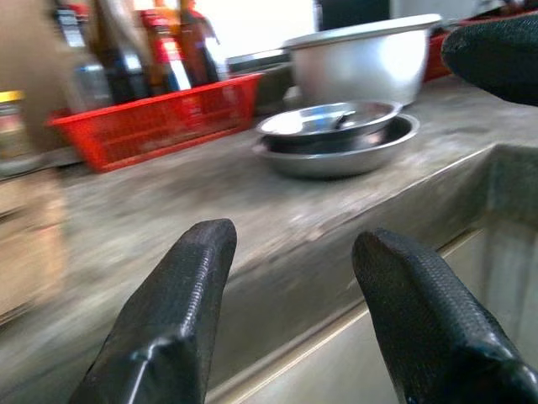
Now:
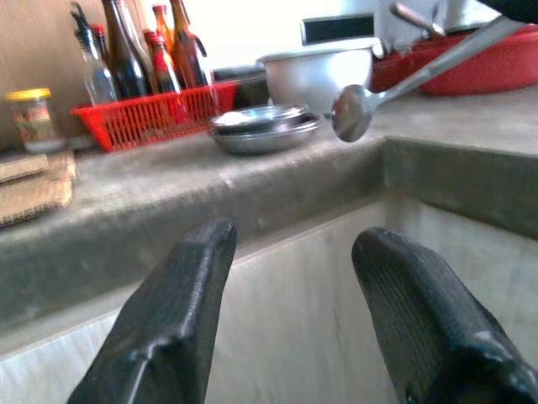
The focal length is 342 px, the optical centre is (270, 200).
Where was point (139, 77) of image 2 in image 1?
[135, 71]
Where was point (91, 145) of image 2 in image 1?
[76, 161]
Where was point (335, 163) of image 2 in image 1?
[441, 189]
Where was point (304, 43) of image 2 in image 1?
[319, 25]
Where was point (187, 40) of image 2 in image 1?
[192, 22]
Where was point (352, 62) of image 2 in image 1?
[407, 45]
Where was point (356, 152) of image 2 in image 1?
[463, 170]
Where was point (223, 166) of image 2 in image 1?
[286, 200]
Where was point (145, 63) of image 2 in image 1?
[141, 53]
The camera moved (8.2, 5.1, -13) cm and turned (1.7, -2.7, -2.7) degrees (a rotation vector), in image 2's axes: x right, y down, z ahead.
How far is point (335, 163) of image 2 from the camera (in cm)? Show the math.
Match in image 1: (441, 189)
Lens distortion: small
Without the rotation = (441, 189) rotated by (-1.7, 2.7, 2.7) degrees = (462, 208)
Disparity in x = 462 - 335 = 127 px
Pixels from centre = 462 - 270 = 192 px
Depth = (focal length * move right - pixels from centre * move ahead) / disparity = (342 * 8.2 - 192 * (-13)) / 127 = (2804.4 - (-2496)) / 127 = 5300.4 / 127 = 41.7 cm
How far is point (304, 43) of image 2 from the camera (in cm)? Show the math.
Match in image 1: (319, 25)
Lens distortion: small
Without the rotation = (319, 25) rotated by (-1.7, 2.7, 2.7) degrees = (343, 39)
Disparity in x = 343 - 304 = 39 px
Pixels from centre = 343 - 270 = 73 px
Depth = (focal length * move right - pixels from centre * move ahead) / disparity = (342 * 8.2 - 73 * (-13)) / 39 = (2804.4 - (-949)) / 39 = 3753.4 / 39 = 96.2 cm
